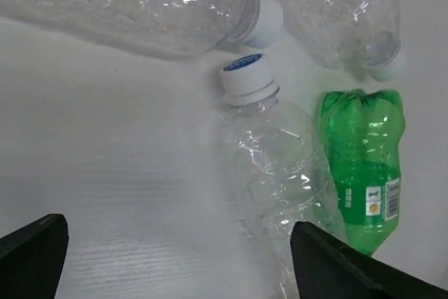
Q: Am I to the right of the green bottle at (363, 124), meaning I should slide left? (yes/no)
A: no
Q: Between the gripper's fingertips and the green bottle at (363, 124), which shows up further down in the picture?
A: the gripper's fingertips
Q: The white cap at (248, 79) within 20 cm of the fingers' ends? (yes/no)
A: yes
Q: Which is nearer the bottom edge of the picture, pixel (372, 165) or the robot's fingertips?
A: the robot's fingertips
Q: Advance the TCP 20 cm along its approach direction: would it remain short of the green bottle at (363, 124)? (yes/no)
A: no
